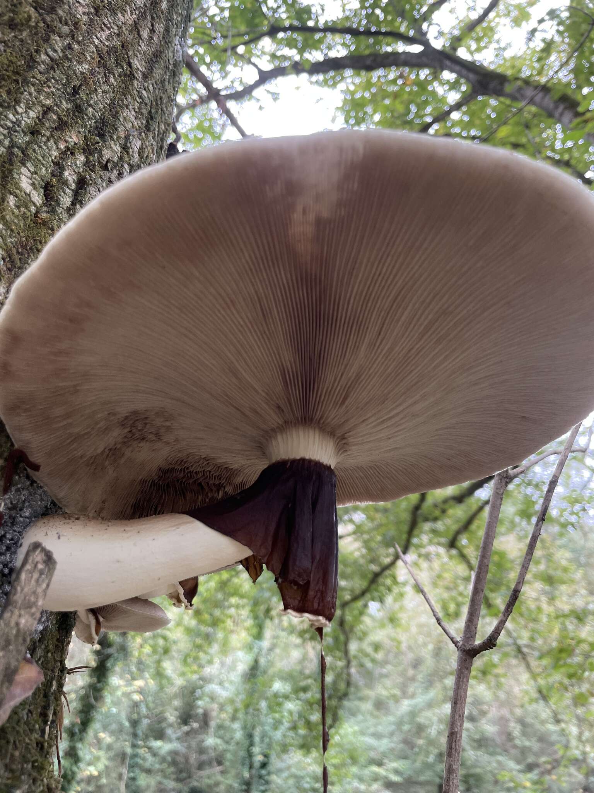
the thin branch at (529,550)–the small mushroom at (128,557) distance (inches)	6.8
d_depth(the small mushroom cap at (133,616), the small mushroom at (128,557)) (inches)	3.1
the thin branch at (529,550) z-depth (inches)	11.2
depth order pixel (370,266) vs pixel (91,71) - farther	pixel (91,71)
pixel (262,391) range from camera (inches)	9.8
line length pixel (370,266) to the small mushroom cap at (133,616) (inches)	7.8
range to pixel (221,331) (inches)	8.8
